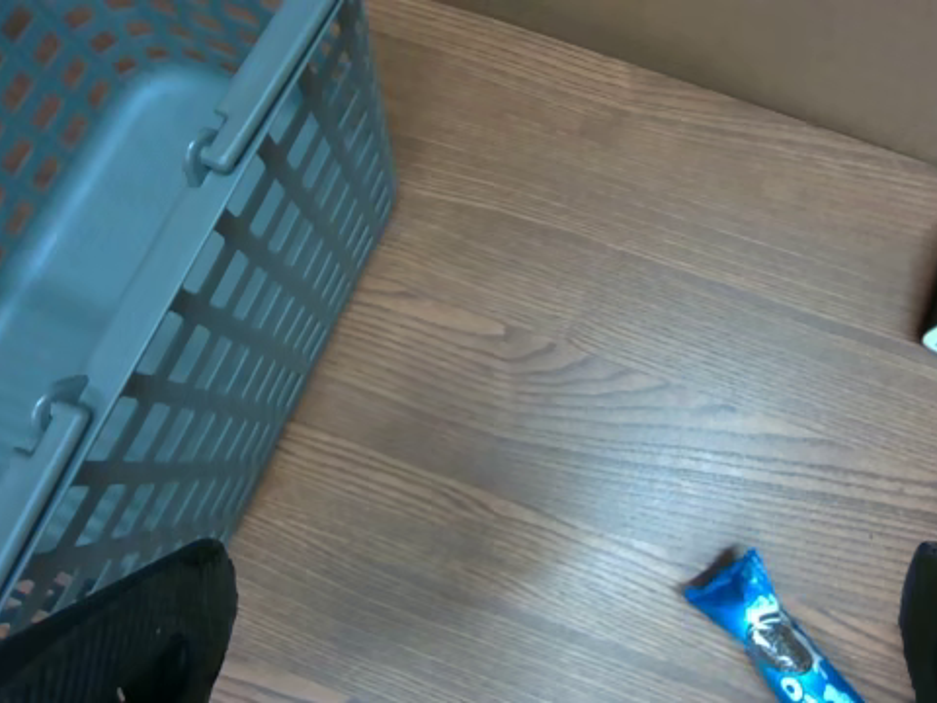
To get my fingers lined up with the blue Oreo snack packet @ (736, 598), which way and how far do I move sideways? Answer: 120 millimeters to the right.
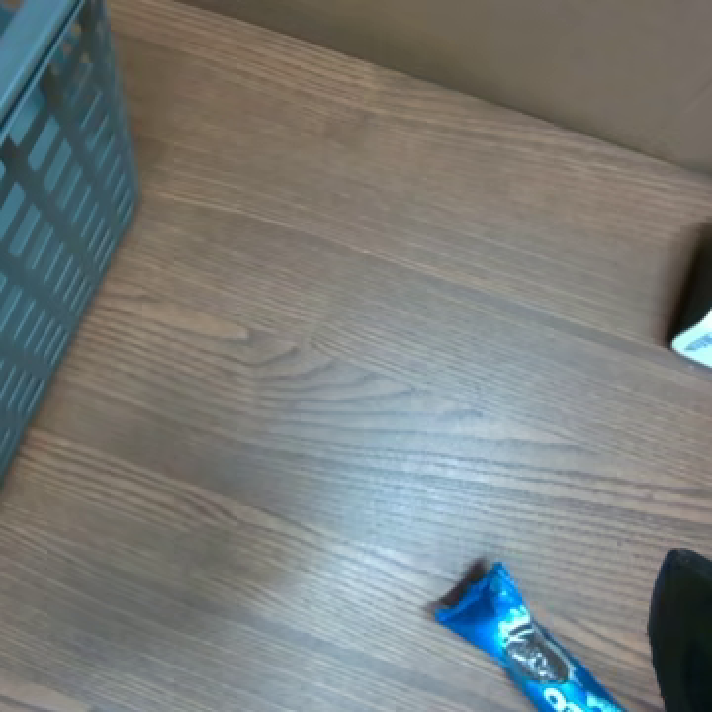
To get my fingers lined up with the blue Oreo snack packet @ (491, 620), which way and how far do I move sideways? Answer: 125 millimeters to the right.
